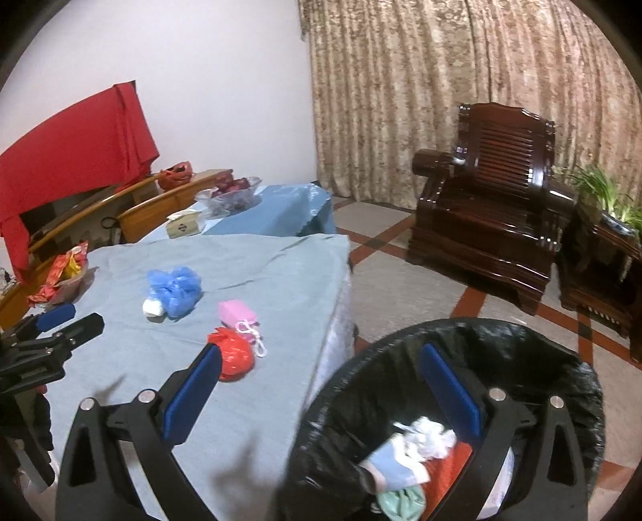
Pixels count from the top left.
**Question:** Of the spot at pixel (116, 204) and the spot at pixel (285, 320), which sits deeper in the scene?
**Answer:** In this photo, of the spot at pixel (116, 204) and the spot at pixel (285, 320), the more distant one is the spot at pixel (116, 204).

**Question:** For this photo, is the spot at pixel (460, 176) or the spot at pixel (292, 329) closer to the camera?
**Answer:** Comparing the spot at pixel (460, 176) and the spot at pixel (292, 329), the smaller distance from the camera belongs to the spot at pixel (292, 329).

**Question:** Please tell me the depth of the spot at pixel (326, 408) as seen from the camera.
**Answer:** The spot at pixel (326, 408) is at a depth of 20.5 centimeters.

